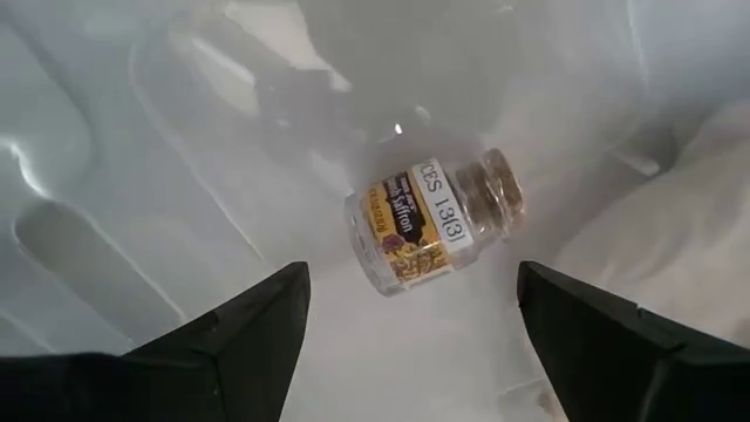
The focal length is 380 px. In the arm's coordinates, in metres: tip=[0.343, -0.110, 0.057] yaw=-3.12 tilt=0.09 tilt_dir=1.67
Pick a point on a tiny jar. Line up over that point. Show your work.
Tiny jar: at (428, 216)
Spot straight below the gripper: (415, 250)
Error right in the image ~ 0.003 m
Error up in the image ~ 0.011 m
Image right, in the arm's axes = (cos(yaw), sin(yaw)) = (cos(-3.12), sin(-3.12)) = (-1.000, -0.022)
Image up, in the arm's axes = (-sin(yaw), cos(yaw)) = (0.022, -1.000)
Move = error right * image right + error up * image up = 0.003 * (-1.000, -0.022) + 0.011 * (0.022, -1.000) = (-0.003, -0.011) m
New position = tip + move = (0.343, -0.110) + (-0.003, -0.011) = (0.340, -0.121) m
Distance to move = sqrt((-0.003)**2 + (-0.011)**2) = 0.011 m
Lined up before moving (within 0.02 m)? 0.011 < 0.02, so yes
